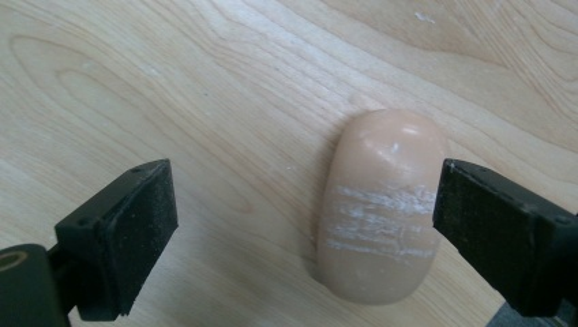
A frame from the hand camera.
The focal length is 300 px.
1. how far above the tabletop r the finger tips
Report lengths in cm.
approximately 3.4 cm
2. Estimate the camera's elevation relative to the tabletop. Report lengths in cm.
approximately 14.2 cm
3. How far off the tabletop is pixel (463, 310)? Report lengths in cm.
approximately 0.0 cm
